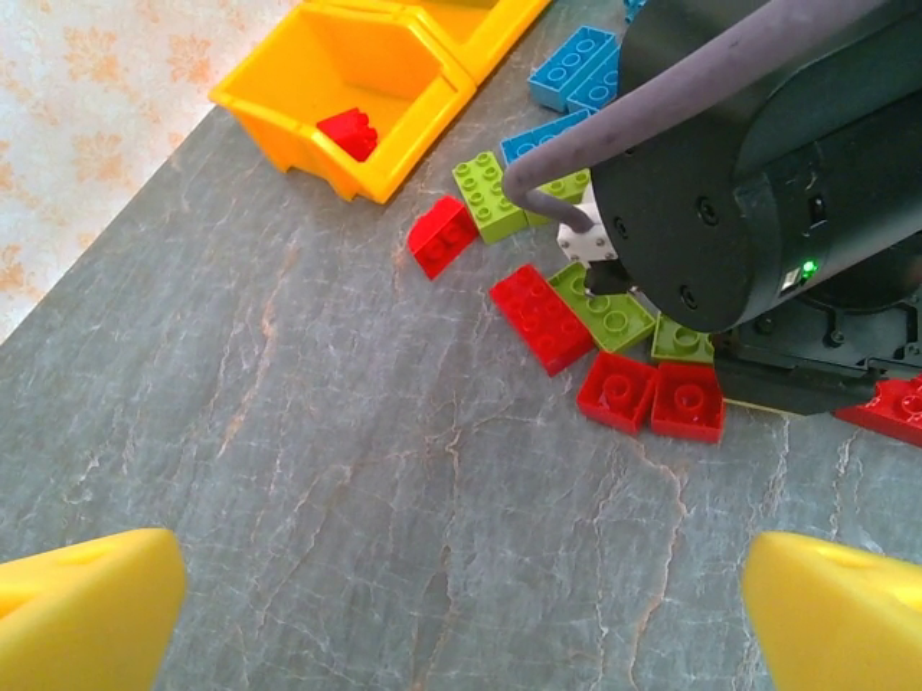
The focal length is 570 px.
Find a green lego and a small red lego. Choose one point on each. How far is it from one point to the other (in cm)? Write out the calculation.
Green lego: pixel (497, 216), depth ~ 37.2 cm
Small red lego: pixel (558, 339), depth ~ 31.7 cm
Difference across the image ~ 8.6 cm
Depth difference = 37.2 - 31.7 = 5.5 cm
Straight-line distance = sqrt(difference across the image**2 + depth difference**2) = sqrt(8.6**2 + 5.5**2) = 10.2 cm
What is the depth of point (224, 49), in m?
0.617
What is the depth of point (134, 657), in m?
0.082
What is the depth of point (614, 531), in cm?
27.8
